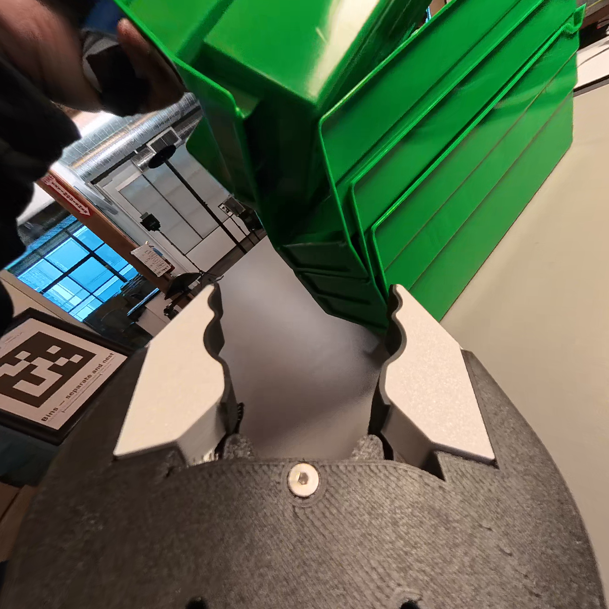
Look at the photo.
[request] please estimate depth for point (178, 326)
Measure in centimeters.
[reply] Estimated at 9.6 centimeters.
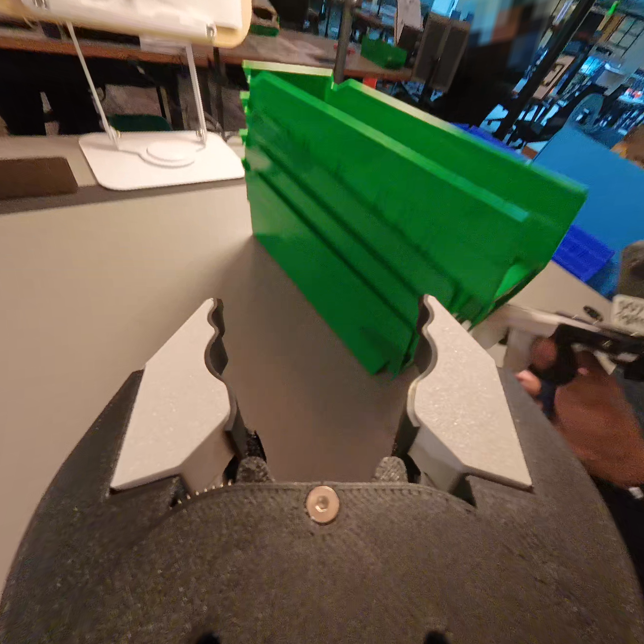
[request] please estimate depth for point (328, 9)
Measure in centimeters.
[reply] Estimated at 354.9 centimeters.
